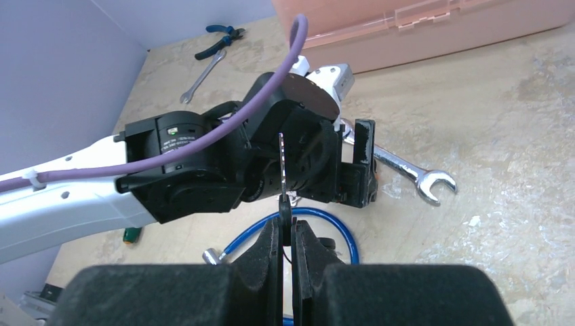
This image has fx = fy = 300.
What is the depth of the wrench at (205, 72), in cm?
77.9
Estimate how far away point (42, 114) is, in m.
0.698
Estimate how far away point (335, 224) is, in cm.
44.1
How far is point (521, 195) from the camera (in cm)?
36.8
